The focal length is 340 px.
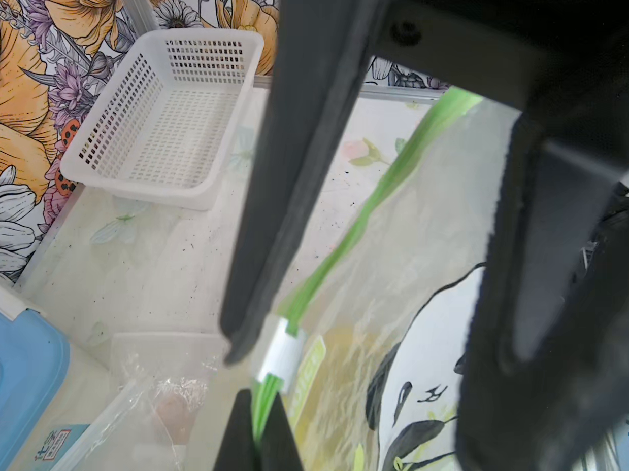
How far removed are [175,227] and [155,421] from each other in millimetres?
268

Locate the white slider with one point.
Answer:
(282, 354)

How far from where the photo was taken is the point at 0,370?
0.905 ft

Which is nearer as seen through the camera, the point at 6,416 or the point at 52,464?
the point at 6,416

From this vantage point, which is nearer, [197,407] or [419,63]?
[419,63]

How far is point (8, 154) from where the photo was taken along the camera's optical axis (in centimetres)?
47.3

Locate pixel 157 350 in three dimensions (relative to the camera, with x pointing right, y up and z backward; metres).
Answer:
(-0.221, -0.150, -0.457)

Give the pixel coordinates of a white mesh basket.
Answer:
(173, 117)

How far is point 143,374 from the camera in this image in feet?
1.46

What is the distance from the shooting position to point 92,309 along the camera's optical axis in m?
0.48

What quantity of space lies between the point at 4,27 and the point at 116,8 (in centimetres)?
25.5

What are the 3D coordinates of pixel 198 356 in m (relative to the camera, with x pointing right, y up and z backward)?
(-0.160, -0.154, -0.455)

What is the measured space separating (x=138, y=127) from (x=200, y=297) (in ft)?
1.20

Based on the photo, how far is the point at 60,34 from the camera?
51.8 centimetres

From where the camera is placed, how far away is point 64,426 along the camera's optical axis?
319 millimetres

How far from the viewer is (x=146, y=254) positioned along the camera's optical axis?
52.4 centimetres

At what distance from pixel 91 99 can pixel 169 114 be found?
15.6 cm

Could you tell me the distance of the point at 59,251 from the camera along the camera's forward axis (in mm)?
530

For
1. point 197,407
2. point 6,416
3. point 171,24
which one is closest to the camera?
point 6,416
